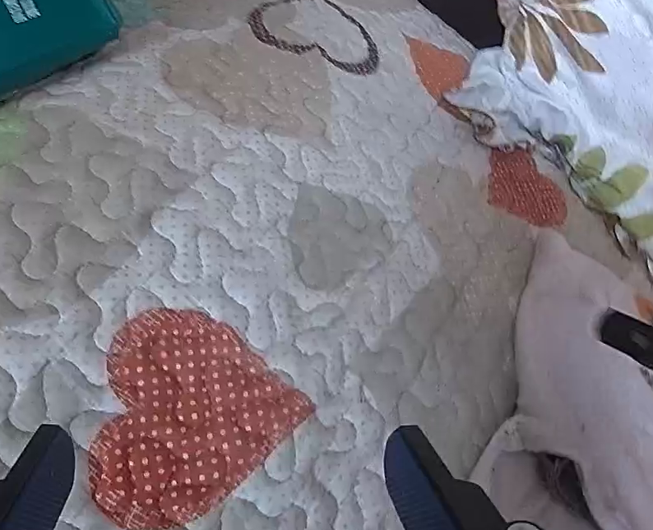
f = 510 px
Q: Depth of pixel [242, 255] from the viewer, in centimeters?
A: Roughly 23.9 centimeters.
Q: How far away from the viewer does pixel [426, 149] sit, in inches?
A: Roughly 13.8 inches.
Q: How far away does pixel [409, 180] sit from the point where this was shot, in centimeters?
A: Roughly 32.3 centimeters.
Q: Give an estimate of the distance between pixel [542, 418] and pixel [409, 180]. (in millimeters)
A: Roughly 168 millimeters.
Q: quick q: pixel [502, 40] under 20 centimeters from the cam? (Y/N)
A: N.
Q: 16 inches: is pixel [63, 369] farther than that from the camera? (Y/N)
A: N.
